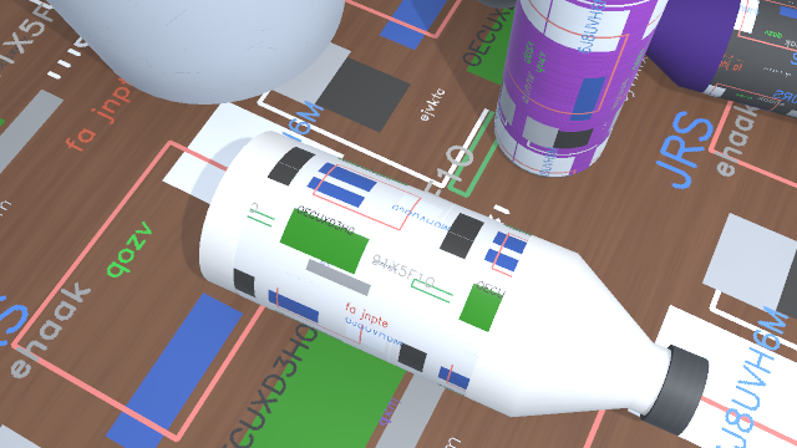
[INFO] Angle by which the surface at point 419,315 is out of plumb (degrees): 51°
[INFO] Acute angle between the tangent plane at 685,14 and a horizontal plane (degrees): 35°
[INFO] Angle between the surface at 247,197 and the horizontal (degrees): 15°
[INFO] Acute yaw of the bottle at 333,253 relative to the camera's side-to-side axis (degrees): 25°
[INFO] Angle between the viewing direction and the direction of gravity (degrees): 26°
